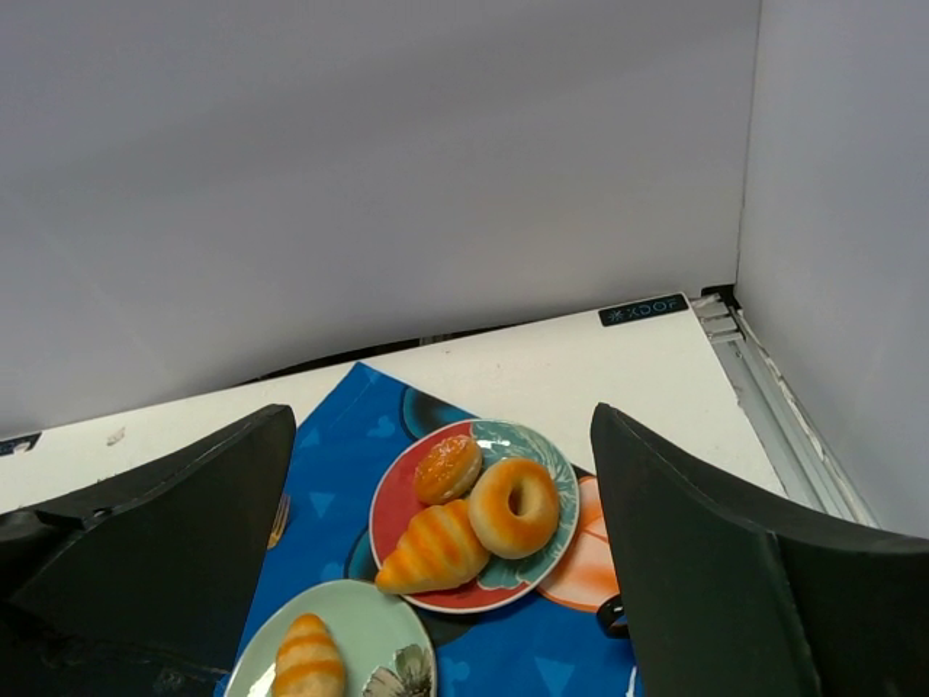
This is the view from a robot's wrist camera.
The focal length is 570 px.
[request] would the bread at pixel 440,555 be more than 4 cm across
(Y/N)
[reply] Y
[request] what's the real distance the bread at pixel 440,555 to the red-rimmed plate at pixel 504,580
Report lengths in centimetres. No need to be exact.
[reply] ~7 cm
